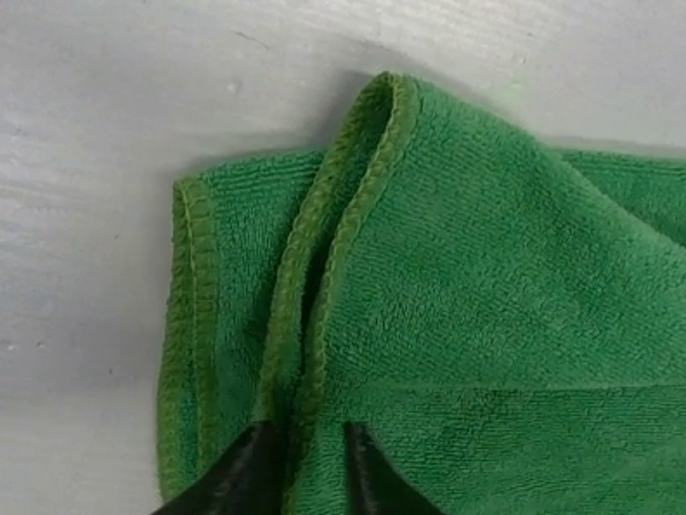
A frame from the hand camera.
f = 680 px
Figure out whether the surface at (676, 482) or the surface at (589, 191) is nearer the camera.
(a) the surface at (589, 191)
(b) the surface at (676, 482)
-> a
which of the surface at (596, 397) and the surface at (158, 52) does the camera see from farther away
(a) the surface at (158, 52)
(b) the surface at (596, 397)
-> b
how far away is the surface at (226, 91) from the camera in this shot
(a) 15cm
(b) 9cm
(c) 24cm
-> a
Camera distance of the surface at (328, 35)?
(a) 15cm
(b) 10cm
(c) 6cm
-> a
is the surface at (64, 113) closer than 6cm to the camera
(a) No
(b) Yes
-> a
